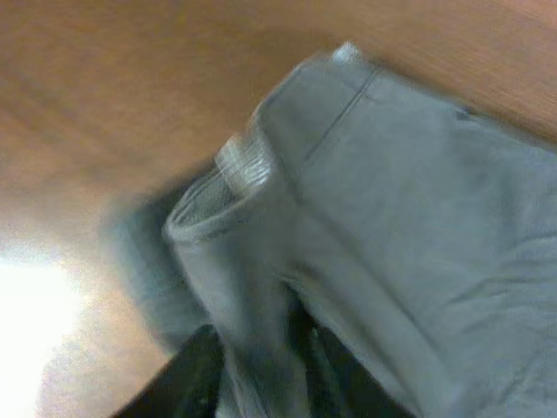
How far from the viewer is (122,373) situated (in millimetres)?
271

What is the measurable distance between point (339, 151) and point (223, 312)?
14.4cm

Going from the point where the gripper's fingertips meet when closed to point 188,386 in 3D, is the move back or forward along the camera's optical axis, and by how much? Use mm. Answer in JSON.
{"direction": "back", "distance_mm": 31}

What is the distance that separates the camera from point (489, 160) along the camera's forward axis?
26.6 cm

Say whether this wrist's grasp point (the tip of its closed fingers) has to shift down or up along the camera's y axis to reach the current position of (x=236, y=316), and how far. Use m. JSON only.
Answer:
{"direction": "down", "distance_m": 0.041}

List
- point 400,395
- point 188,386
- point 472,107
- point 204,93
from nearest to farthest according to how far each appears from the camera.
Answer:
1. point 188,386
2. point 400,395
3. point 472,107
4. point 204,93

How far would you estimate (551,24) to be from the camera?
10.77 inches

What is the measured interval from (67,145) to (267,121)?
0.548 feet

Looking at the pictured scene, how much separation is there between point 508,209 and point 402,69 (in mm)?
124

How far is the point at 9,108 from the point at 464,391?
414 mm

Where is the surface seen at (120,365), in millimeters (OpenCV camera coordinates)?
(-117, 115, 273)

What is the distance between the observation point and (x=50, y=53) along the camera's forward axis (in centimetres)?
31.7

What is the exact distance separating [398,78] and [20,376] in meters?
0.365

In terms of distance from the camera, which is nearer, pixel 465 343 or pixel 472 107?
pixel 465 343

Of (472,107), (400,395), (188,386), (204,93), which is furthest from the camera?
(204,93)

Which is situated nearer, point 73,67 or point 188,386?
point 188,386

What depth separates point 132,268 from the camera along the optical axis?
282 mm

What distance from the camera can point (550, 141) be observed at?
0.262 meters

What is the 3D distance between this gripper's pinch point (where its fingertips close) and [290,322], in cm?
17.7

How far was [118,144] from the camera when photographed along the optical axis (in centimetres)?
29.8

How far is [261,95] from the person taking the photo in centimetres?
29.0

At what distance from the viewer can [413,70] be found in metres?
0.280

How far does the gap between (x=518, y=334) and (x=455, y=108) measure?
15.8cm

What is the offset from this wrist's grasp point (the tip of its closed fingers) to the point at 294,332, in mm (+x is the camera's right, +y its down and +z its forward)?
(15, 52, 169)

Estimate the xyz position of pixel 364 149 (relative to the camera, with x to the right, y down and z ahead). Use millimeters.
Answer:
(63, -44, 278)

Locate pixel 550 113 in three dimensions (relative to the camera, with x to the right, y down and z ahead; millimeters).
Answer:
(187, -66, 265)
